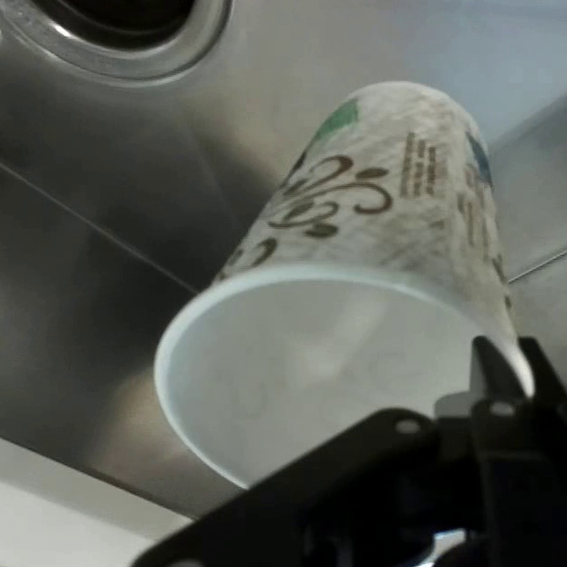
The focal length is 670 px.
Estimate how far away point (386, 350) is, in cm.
21.7
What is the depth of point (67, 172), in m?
0.387
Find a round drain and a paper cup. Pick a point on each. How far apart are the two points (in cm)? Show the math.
Round drain: pixel (132, 29), depth ≈ 33.5 cm
Paper cup: pixel (323, 337), depth ≈ 21.3 cm
Gap in the image plane ≈ 18.4 cm
Depth gap = 33.5 - 21.3 = 12.2 cm
Straight-line distance = √(gap in the image plane² + depth gap²) = √(18.4² + 12.2²) = 22.1 cm
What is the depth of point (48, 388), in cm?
42.9
